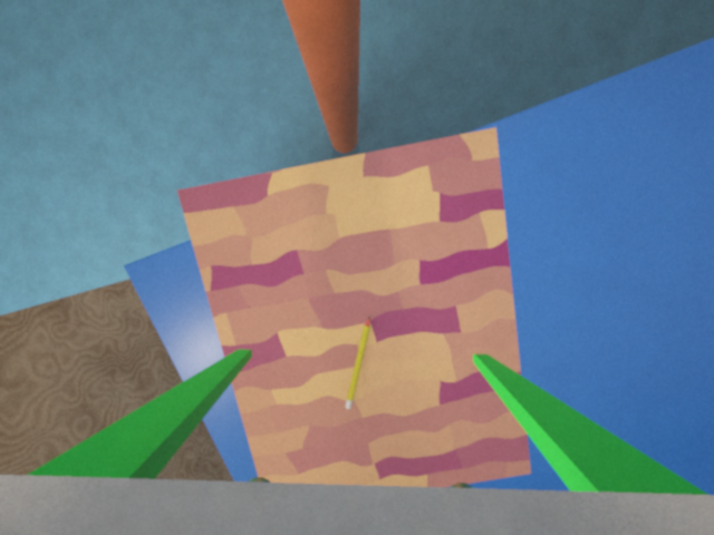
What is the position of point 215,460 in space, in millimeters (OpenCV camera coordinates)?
(-370, 507, 787)

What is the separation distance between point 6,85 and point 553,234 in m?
1.599

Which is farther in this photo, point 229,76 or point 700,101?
point 229,76

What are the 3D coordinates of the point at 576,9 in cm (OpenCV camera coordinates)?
(68.6, -80.8, 93.9)

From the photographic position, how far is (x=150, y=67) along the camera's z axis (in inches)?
38.02

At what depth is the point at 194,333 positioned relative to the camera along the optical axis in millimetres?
347

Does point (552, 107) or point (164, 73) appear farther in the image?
point (164, 73)

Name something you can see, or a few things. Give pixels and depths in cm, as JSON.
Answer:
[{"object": "pen", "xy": [358, 363], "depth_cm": 34.5}]

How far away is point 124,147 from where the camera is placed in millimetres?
1008

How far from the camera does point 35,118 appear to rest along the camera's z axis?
0.992 meters

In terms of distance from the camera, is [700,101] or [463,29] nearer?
[700,101]

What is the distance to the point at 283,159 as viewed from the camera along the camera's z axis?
1.015 meters

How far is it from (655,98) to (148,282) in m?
0.568

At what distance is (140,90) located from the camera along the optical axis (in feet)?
3.207

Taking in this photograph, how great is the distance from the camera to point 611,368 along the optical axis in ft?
1.165

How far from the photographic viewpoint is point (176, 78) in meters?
0.971

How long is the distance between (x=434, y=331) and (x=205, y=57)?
1.124m

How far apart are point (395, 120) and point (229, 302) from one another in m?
0.883
